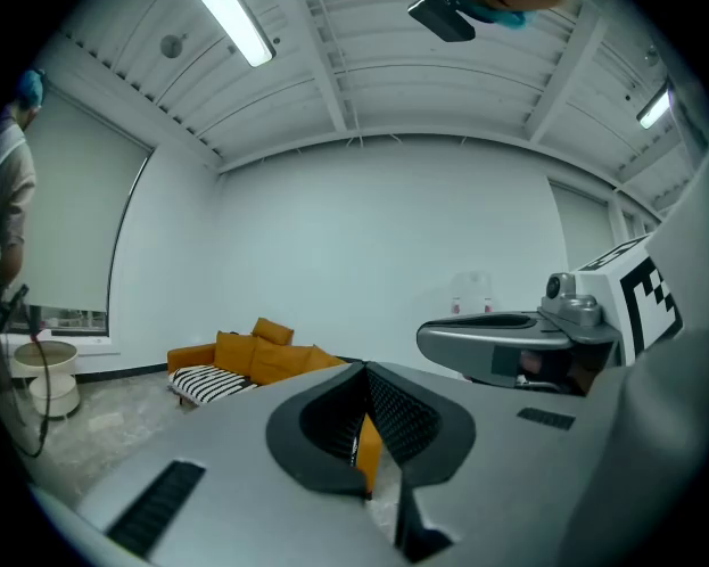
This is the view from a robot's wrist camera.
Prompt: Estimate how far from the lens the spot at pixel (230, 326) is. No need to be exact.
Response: 1.6 metres

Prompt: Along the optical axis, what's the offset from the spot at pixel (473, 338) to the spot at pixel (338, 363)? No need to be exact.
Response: 1.0 metres

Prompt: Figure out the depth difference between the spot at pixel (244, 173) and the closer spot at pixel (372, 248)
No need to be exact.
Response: 0.6 metres

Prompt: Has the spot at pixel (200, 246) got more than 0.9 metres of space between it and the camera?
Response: yep

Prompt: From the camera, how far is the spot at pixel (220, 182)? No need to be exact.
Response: 1.9 metres

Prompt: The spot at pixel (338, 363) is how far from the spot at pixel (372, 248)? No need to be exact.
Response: 0.9 metres

